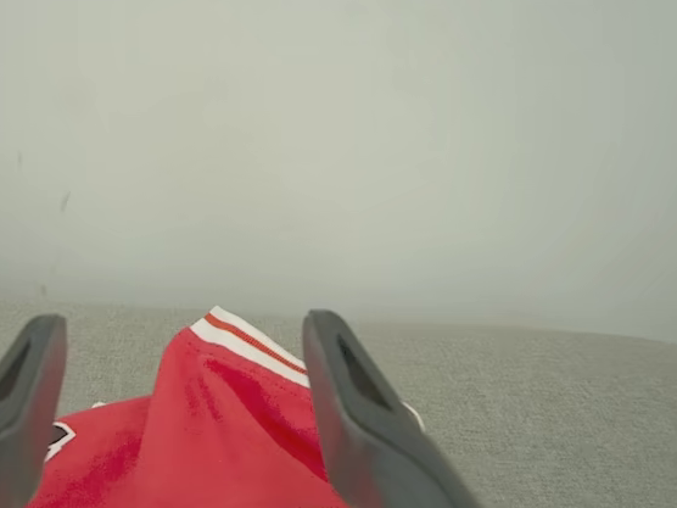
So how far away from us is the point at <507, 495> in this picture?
0.268 metres.
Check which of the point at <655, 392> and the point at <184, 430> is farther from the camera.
The point at <655, 392>.
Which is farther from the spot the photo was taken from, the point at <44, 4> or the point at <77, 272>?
The point at <77, 272>.
